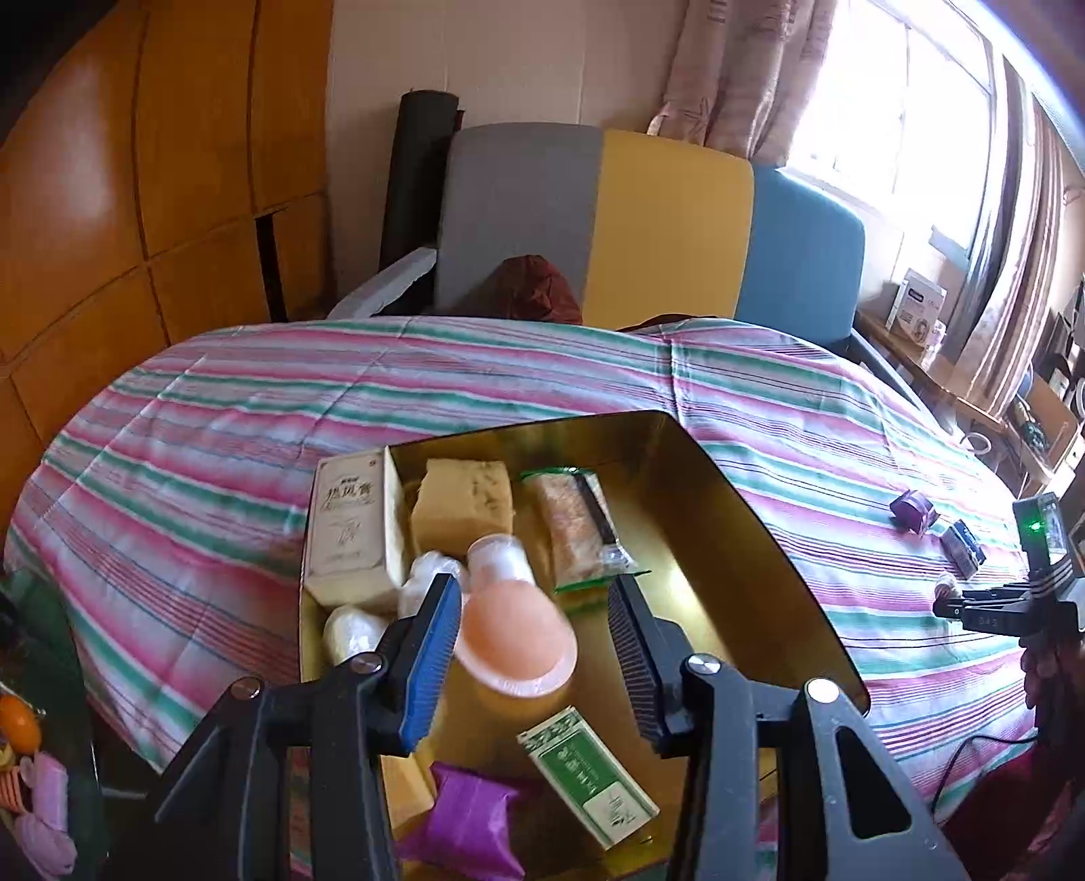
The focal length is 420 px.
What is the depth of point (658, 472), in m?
0.340
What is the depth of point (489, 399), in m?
0.412
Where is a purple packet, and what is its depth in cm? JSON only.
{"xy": [465, 827], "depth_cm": 12.6}
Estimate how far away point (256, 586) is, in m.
0.241
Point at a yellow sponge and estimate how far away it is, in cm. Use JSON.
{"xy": [465, 500], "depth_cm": 25.8}
